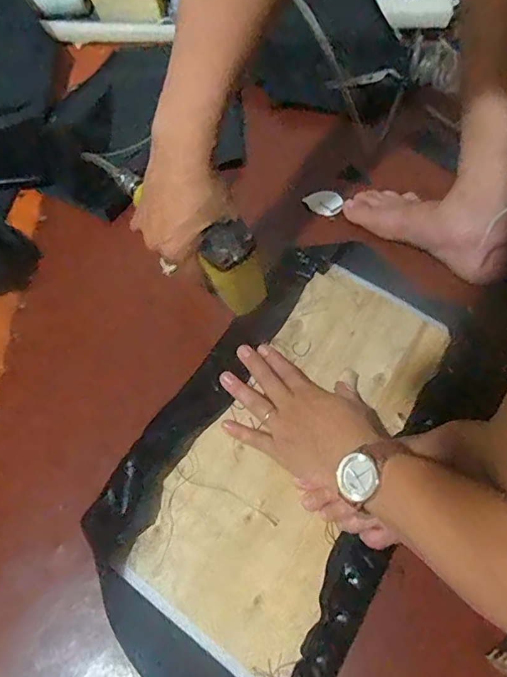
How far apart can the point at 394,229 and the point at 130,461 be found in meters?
0.451

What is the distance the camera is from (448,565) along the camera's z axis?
304mm

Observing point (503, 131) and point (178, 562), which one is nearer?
point (178, 562)

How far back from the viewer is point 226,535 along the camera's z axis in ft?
1.462

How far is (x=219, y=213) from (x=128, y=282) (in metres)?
0.282

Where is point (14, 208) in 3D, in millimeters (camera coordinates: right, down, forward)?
(-356, -194, 712)

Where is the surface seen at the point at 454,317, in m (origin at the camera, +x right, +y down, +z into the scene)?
(0.243, -0.025, 0.579)

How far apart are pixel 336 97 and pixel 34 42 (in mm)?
563

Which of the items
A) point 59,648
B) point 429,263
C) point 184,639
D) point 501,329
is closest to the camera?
point 184,639

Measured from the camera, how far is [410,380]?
54.4cm

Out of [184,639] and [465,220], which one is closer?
[184,639]

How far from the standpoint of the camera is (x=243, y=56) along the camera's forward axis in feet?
1.223

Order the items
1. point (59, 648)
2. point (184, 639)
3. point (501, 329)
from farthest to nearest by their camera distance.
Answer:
point (501, 329) > point (59, 648) > point (184, 639)

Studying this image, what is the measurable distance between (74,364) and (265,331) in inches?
9.90

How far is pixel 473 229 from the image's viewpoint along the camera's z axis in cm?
59.3

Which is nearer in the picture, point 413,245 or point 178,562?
point 178,562

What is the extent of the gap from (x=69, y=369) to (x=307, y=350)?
29.9 cm

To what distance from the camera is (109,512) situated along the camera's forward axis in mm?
434

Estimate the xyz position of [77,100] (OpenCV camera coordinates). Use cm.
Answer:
(-30.6, -41.3, 83.8)

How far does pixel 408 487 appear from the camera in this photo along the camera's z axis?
353mm

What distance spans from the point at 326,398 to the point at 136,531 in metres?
0.217

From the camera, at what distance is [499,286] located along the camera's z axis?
0.573 meters

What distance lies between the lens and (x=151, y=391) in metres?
0.587
